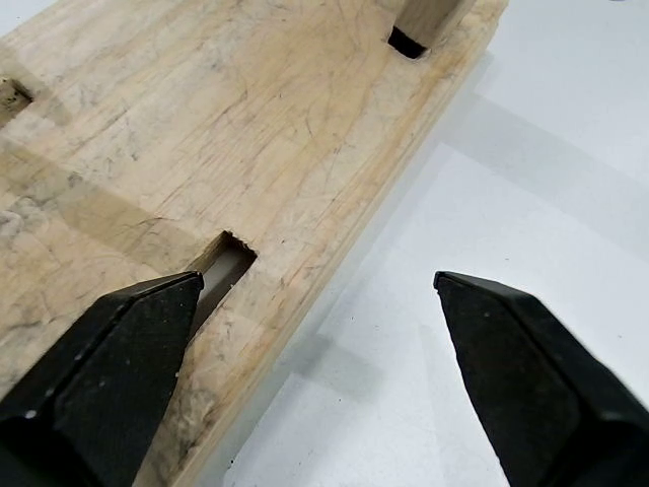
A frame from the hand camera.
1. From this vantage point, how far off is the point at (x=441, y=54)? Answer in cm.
Somewhere near 13.6 centimetres.
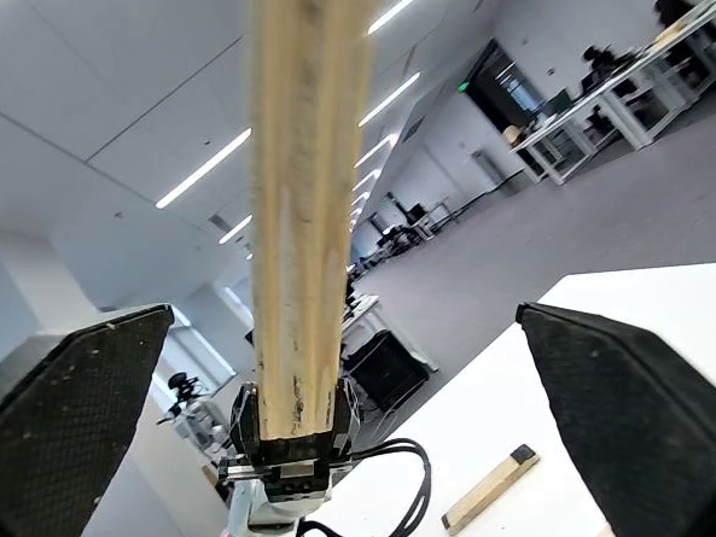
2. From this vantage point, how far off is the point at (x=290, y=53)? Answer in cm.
Somewhere near 8.7 centimetres.
